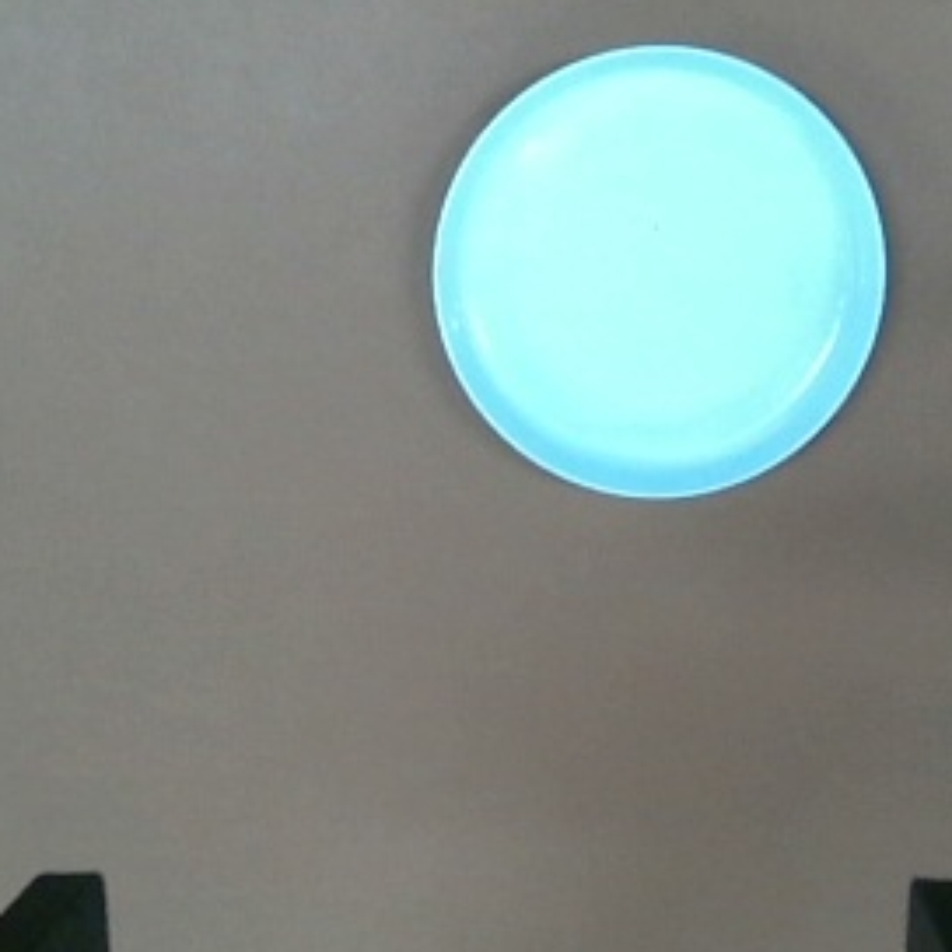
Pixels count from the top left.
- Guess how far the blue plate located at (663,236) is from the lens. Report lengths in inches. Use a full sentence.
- Seen from the camera, the blue plate located at (663,236) lies at a depth of 22.3in.
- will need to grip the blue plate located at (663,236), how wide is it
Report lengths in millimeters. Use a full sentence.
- The physical width of the blue plate located at (663,236) comes out to 185mm.
